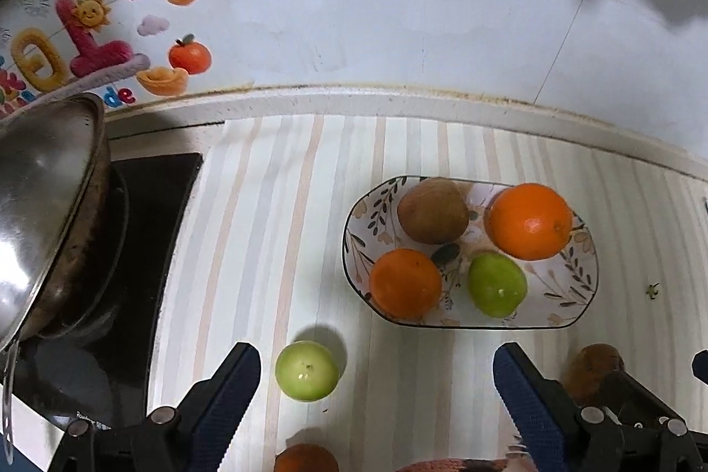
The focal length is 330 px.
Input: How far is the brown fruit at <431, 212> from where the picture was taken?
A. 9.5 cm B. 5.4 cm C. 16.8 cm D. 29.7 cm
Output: D.
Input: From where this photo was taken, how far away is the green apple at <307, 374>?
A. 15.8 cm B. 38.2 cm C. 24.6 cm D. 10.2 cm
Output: C.
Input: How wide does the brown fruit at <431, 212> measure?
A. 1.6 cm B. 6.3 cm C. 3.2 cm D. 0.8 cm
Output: B.
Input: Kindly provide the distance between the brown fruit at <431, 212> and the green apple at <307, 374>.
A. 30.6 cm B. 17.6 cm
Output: B.
